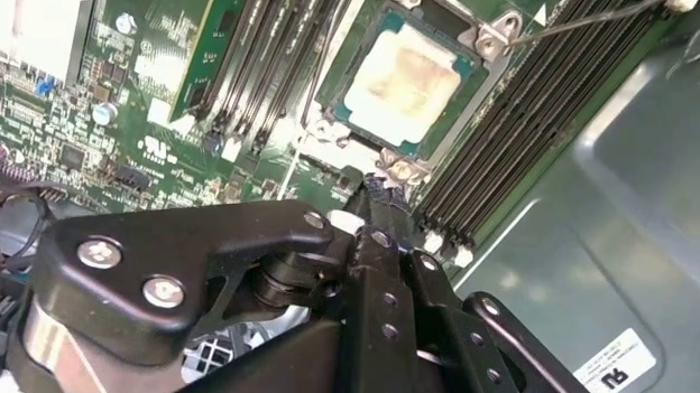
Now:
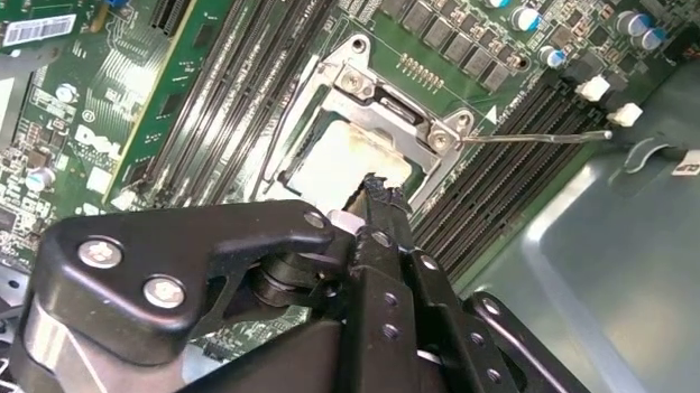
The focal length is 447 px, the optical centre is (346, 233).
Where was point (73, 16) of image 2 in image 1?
out of view
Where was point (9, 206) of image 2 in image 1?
[78, 144]
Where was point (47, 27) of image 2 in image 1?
out of view
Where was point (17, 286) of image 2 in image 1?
hidden
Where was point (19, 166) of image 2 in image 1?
[85, 103]
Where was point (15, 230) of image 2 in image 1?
[84, 168]
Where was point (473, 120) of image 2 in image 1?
[522, 22]
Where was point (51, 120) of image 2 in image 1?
[112, 53]
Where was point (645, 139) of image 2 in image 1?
out of view
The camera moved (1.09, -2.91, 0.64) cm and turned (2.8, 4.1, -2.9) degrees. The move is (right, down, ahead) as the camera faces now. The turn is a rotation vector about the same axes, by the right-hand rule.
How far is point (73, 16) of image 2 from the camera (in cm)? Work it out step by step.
Same point in image 1: out of view, so can't triangulate
Estimated depth ≈ 14.5 cm
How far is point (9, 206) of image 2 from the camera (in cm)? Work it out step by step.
Same point in image 1: (78, 144)
Lens distortion: small
Without the rotation = (78, 144) rotated by (-2.8, -4.1, 2.9) degrees = (40, 148)
Disparity in y = 148 − 206 = -58 px
Pixels from centre = 148 − 233 = -85 px
Depth = (focal length × move down − pixels from centre × move ahead) / disparity = (447 × (-2.91) − (-85) × 0.64) / (-58) = (-1300.77 − (-54.4)) / (-58) = -1246.37 / (-58) = 21.5 cm
